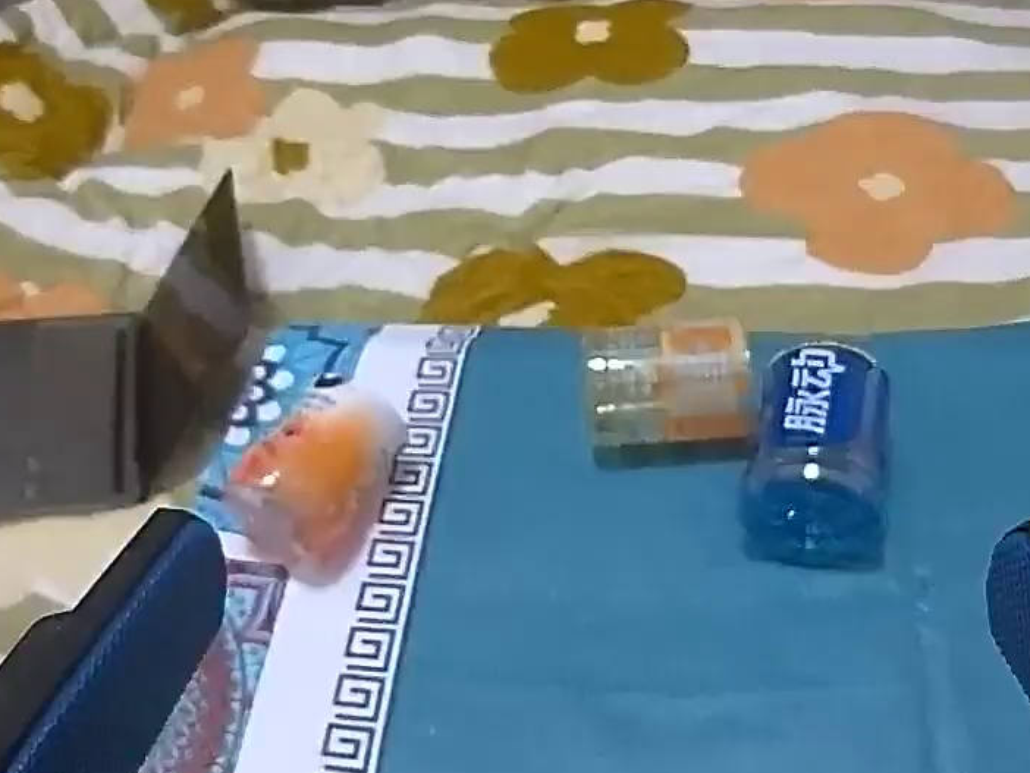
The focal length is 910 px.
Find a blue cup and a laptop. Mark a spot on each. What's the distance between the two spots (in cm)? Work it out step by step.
Blue cup: at (817, 458), depth ≈ 36.1 cm
Laptop: at (91, 407), depth ≈ 74.1 cm
Difference across the image ≈ 57.2 cm
Depth difference = 74.1 − 36.1 = 38.0 cm
Straight-line distance = √(difference across the image² + depth difference²) = √(57.2² + 38.0²) = 68.7 cm
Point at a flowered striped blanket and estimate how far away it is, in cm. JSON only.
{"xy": [619, 157], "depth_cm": 98.6}
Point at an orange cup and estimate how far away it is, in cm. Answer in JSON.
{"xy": [319, 480], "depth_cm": 38.3}
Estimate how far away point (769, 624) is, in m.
0.367
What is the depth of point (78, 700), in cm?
6.9
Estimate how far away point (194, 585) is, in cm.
9.5
